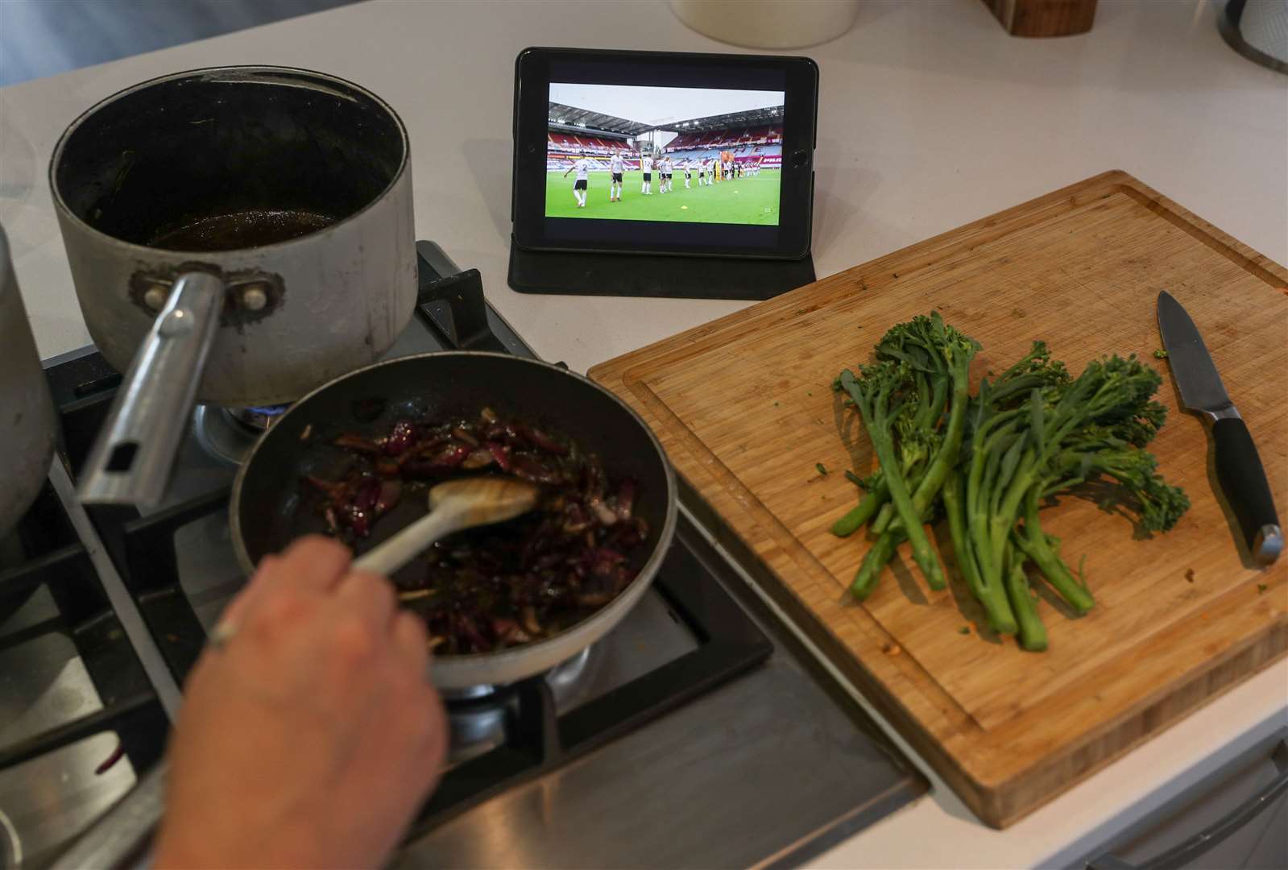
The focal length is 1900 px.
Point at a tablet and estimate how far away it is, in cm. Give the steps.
Position in the image: (664, 154)
Opposite edges: (514, 146), (813, 159)
Apparent span = √((813 − 514)² + (159 − 146)²) = 299 px
True span ≈ 20.4 cm
Depth = focal length × true span / apparent span = 1900 × 20.4 / 299 = 129.6 cm
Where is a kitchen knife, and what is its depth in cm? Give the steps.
Position in the image: (1225, 429)
Opposite edges: (1163, 293), (1274, 558)
Apparent span = √((1274 − 1163)² + (558 − 293)²) = 287 px
True span ≈ 17.3 cm
Depth = focal length × true span / apparent span = 1900 × 17.3 / 287 = 114.5 cm
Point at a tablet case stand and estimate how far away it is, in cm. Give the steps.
Position in the image: (655, 275)
Opposite edges: (511, 270), (812, 280)
Apparent span = √((812 − 511)² + (280 − 270)²) = 301 px
True span ≈ 20.7 cm
Depth = focal length × true span / apparent span = 1900 × 20.7 / 301 = 130.7 cm
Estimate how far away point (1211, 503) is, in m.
1.127
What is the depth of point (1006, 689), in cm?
102.5
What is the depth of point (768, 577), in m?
1.095
